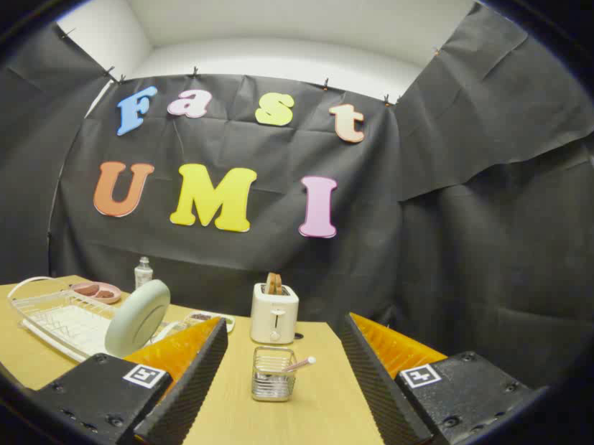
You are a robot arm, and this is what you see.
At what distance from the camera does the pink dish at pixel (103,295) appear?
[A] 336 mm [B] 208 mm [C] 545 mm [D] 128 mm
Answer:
[C] 545 mm
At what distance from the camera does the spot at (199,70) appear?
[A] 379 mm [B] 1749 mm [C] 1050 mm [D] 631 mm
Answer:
[C] 1050 mm
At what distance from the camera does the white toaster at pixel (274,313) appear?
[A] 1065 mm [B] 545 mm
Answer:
[B] 545 mm
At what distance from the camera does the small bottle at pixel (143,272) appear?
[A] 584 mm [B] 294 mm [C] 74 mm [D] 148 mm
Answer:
[A] 584 mm
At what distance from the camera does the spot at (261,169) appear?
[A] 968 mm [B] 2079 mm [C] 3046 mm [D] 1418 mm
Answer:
[A] 968 mm
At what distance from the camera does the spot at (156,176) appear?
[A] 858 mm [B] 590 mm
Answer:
[A] 858 mm
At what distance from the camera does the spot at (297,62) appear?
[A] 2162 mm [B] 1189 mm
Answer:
[B] 1189 mm
